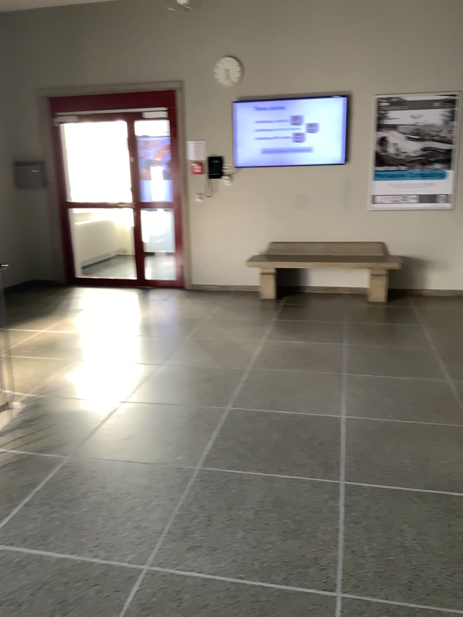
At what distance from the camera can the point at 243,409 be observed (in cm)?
313

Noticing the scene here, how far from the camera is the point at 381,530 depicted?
2.05 metres

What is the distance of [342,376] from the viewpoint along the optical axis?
3.62 meters

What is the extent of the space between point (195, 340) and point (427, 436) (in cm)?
226

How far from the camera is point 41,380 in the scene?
145 inches

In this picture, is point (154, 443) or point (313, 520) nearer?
point (313, 520)

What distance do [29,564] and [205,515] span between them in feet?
2.27

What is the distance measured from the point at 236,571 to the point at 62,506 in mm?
860

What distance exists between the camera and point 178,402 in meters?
3.26

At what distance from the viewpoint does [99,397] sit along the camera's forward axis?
3.36 metres

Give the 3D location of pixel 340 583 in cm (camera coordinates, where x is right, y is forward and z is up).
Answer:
(37, 179, -96)

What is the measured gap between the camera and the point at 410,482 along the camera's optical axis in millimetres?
2355

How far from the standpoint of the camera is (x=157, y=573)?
1854 millimetres

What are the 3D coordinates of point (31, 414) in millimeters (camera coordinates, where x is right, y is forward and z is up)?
(-1230, 3160, -660)

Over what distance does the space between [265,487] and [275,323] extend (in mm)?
2699

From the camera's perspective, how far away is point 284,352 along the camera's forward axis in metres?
4.14

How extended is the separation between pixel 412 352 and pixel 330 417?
4.51 feet

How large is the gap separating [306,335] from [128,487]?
99.0 inches

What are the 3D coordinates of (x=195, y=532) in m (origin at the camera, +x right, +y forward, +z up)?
(-0.15, 2.06, -0.90)
